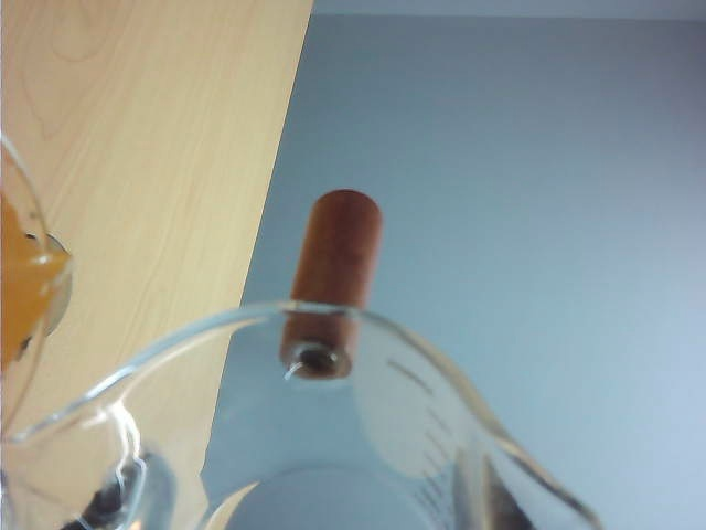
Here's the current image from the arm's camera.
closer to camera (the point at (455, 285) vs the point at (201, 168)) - the point at (201, 168)
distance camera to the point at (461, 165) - 6.0 feet
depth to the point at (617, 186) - 5.4 feet
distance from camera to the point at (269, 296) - 5.9 feet
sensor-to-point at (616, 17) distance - 6.6 feet
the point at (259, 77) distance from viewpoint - 2.2 feet
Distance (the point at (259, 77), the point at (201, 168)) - 0.7 feet
